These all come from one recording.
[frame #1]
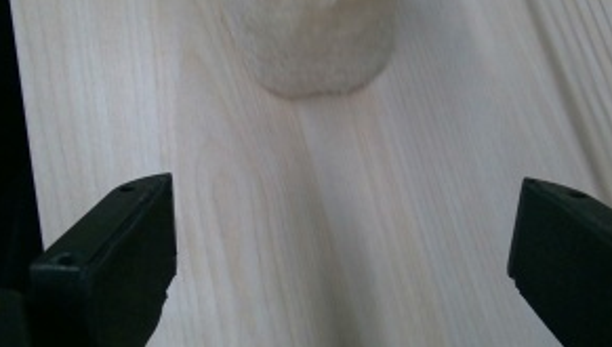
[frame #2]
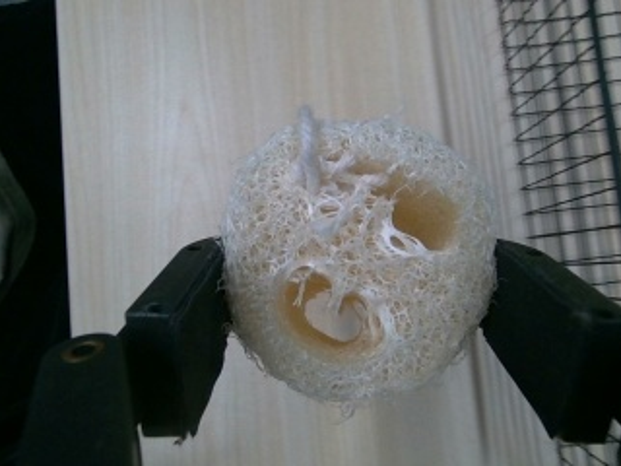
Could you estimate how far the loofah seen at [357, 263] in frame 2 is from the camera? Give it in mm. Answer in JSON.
{"value_mm": 83}
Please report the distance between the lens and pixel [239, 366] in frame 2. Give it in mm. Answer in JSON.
{"value_mm": 221}
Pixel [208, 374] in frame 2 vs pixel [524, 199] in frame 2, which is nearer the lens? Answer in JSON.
{"value": "pixel [208, 374] in frame 2"}
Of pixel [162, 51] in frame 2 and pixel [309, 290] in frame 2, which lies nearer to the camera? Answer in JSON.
{"value": "pixel [309, 290] in frame 2"}
